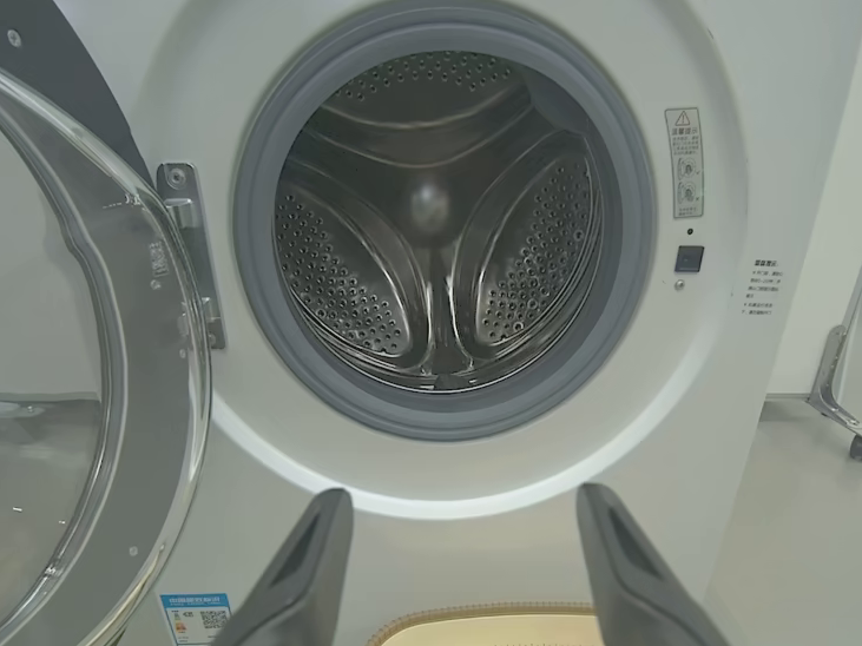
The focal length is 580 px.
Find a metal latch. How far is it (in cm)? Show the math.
Position in the image: (176, 180)
Endpoints: (170, 163), (226, 336)
Size in the image = sqrt((226 - 170)^2 + (336 - 163)^2) = 182 px
Physical size ≈ 13.1 cm
Distance from the camera = focal length * physical size / size in the image = 580 * 13.1 / 182 = 41.7 cm
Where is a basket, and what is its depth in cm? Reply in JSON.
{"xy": [532, 640], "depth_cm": 54.8}
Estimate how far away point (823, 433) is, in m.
1.21
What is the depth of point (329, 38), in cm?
37.9
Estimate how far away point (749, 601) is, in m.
0.75
